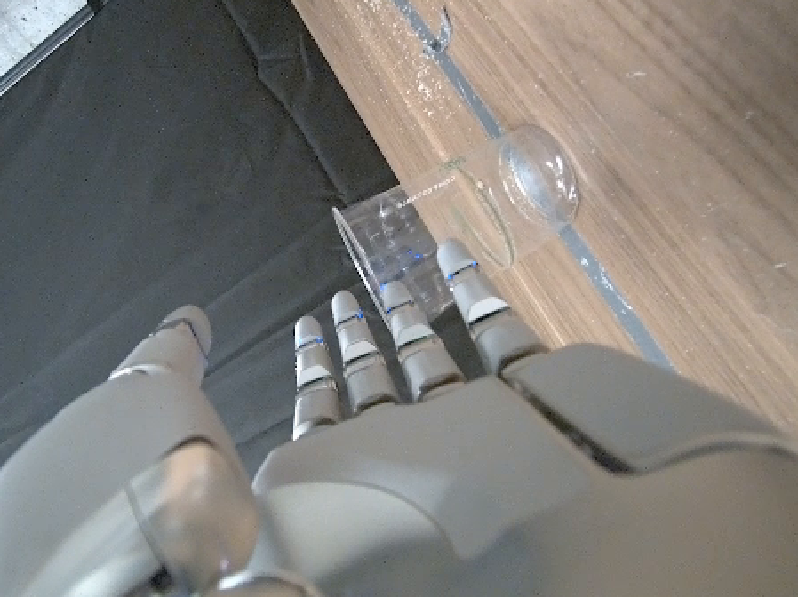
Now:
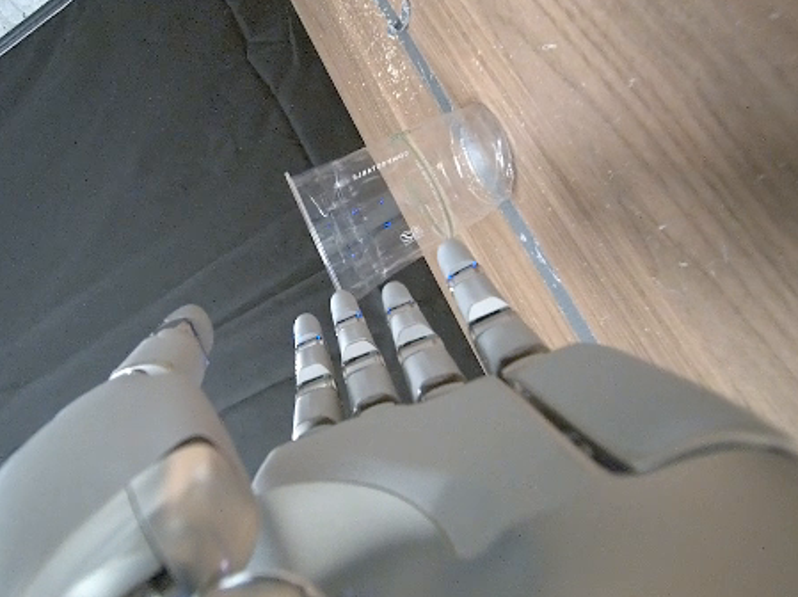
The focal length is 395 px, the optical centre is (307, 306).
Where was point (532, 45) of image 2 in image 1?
[611, 71]
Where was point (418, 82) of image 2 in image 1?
[456, 102]
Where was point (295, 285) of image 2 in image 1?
[319, 306]
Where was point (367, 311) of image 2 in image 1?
hidden
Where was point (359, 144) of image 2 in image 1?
[380, 159]
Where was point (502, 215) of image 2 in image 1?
[559, 239]
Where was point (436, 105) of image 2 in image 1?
[478, 125]
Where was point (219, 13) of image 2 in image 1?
[228, 32]
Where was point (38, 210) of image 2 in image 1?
[54, 240]
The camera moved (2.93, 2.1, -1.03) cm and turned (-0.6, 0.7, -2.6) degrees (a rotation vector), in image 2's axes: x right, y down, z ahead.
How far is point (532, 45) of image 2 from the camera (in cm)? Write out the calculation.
In image 1: (611, 71)
Lens distortion: small, but non-square pixels can throw off triangulation
Estimated depth ≈ 17.8 cm
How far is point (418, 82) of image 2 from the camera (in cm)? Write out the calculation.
In image 1: (456, 102)
Lens distortion: small, but non-square pixels can throw off triangulation
Estimated depth ≈ 31.2 cm
